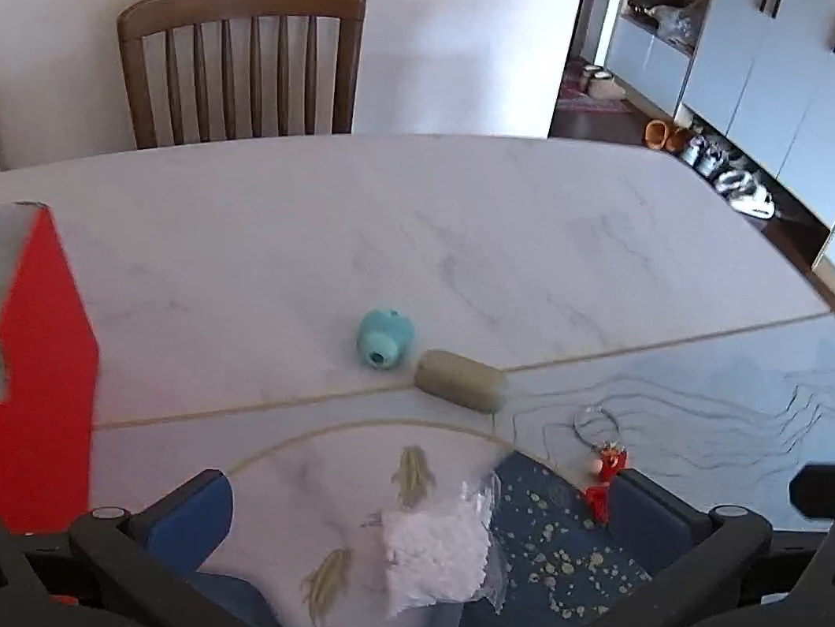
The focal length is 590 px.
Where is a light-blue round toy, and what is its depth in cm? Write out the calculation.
Position in the image: (385, 333)
Endpoints: (372, 366), (395, 310)
Apparent span = √((395 − 372)² + (366 − 310)²) = 61 px
Real span ≈ 3.5 cm
Distance = focal length × real span ÷ apparent span = 590 × 3.5 ÷ 61 = 33.9 cm
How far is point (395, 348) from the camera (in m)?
0.333
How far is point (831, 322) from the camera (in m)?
0.437
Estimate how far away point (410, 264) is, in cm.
41.4
